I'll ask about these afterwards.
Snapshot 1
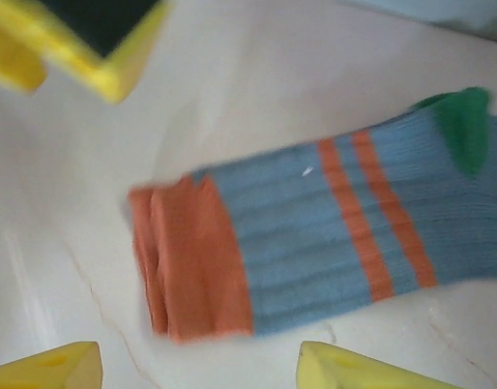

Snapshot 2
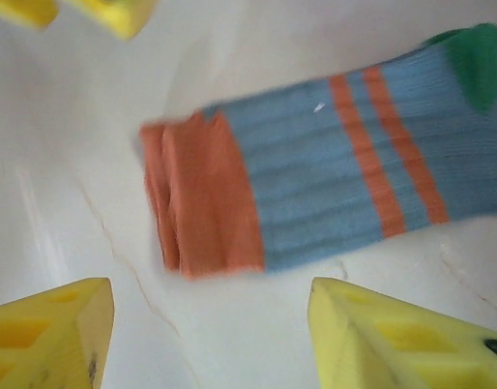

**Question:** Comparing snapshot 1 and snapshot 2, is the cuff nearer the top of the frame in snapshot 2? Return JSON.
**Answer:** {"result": "yes"}

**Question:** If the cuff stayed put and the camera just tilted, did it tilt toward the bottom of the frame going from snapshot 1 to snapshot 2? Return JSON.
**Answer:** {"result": "yes"}

